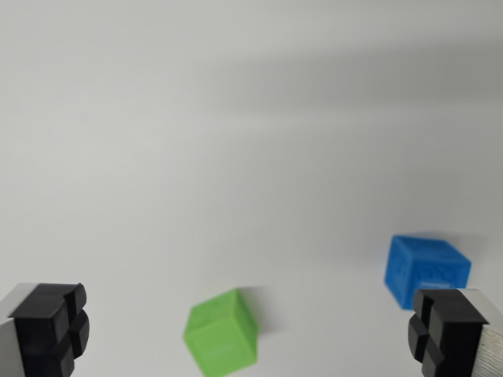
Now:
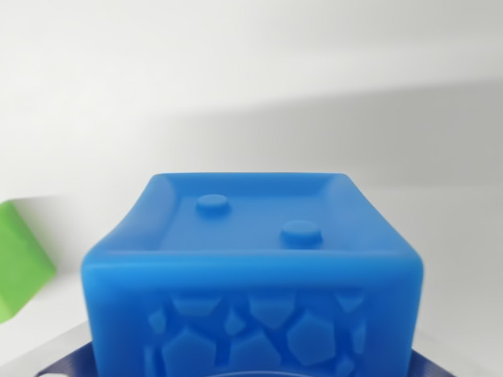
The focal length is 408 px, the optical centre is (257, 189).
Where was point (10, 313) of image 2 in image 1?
[256, 359]
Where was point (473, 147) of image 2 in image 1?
out of view
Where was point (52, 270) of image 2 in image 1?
[258, 329]
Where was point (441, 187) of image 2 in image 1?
[493, 286]
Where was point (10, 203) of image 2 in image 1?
[239, 291]
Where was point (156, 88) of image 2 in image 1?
[332, 230]
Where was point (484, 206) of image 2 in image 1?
out of view
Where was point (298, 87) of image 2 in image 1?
[413, 231]
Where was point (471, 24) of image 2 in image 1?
out of view
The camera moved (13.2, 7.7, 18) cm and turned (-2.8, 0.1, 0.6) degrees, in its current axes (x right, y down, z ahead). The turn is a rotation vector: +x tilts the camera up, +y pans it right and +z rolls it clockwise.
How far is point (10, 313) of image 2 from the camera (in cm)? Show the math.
Match in image 1: (256, 359)
Lens distortion: small
Without the rotation = (256, 359) rotated by (2.8, -0.1, -0.6) degrees = (257, 336)
Parallax in x = 257 - 10 = 247 px
Pixels from centre = 257 - 257 = 0 px
Depth = (focal length * move right - pixels from centre * move ahead) / parallax = (408 * 13.2 - 0 * 18) / 247 = (5385.6 - 0) / 247 = 5385.6 / 247 = 21.8 cm
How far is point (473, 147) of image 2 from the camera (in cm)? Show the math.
Match in image 1: out of view, so can't triangulate
Depth by eye ≈ 23.7 cm
